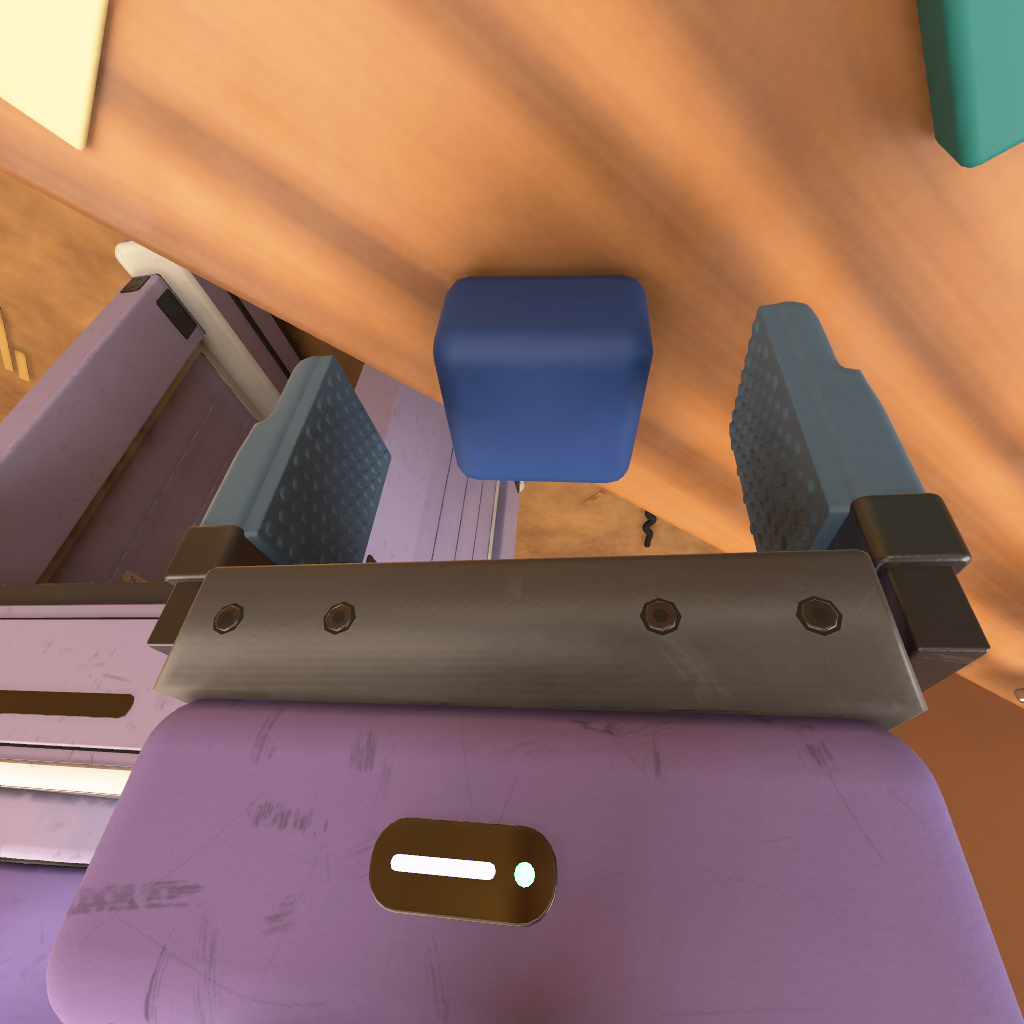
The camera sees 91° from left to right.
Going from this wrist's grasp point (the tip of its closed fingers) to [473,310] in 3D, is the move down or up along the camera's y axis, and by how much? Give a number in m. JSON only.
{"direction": "up", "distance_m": 0.025}

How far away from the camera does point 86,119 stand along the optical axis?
124 millimetres

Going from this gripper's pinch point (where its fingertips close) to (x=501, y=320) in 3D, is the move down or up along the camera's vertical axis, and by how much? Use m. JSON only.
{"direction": "up", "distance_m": 0.021}

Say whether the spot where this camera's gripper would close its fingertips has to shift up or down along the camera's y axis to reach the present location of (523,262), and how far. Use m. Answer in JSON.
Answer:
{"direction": "up", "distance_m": 0.043}

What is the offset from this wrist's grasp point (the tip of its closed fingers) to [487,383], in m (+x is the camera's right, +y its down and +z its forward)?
(-0.014, -0.005, 0.009)

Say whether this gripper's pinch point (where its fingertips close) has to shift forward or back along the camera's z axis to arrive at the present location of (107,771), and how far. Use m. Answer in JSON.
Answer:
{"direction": "forward", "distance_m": 0.189}

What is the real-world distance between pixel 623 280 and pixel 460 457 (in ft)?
0.235

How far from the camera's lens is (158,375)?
0.835 meters

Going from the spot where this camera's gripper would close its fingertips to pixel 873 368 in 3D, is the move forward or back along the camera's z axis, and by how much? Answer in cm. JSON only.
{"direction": "forward", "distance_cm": 4.1}

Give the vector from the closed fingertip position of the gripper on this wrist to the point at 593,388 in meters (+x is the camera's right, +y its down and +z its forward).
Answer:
(0.015, -0.004, 0.008)

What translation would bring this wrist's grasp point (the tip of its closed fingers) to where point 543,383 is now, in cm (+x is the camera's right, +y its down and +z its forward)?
(0.1, -0.5, 0.8)

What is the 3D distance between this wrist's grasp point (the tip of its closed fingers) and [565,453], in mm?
34

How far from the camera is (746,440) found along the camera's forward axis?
117 mm

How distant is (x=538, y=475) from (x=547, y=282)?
0.193 ft

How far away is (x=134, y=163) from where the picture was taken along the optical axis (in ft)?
0.438

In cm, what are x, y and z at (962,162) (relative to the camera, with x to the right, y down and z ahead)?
(9.5, -7.4, 10.6)

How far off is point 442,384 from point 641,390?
56 millimetres

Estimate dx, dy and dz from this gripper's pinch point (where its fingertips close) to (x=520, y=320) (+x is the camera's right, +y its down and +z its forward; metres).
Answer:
(-0.005, -0.021, 0.005)

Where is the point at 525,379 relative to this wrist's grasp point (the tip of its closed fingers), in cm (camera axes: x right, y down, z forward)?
(-0.4, -0.6, 0.7)

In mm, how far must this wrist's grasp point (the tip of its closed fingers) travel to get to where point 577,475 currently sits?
45
